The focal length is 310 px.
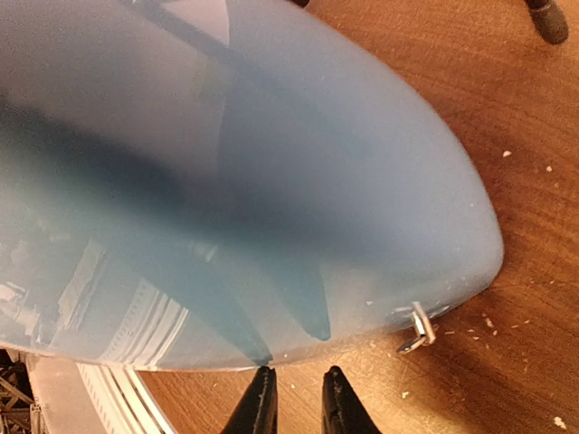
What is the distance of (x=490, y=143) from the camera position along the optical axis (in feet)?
0.394

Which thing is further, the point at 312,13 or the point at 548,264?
the point at 312,13

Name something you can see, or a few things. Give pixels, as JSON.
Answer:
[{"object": "tiny metal winding key", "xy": [424, 328]}]

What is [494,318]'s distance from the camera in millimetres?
106

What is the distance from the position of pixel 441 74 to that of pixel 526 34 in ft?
0.192

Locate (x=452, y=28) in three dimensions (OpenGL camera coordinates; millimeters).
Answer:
(91, 108, -138)

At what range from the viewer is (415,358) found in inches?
4.74

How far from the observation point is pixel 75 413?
1.014 feet

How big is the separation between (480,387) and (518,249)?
0.203 ft

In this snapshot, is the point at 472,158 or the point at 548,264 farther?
the point at 472,158

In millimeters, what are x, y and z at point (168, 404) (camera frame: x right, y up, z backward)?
(-102, -153, -202)

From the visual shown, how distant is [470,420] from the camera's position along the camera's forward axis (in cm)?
9.9

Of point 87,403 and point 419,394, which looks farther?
point 87,403

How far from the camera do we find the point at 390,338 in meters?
0.129

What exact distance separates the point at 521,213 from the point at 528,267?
23 mm

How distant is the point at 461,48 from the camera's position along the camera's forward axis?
13.4cm

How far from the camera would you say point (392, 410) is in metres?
0.119
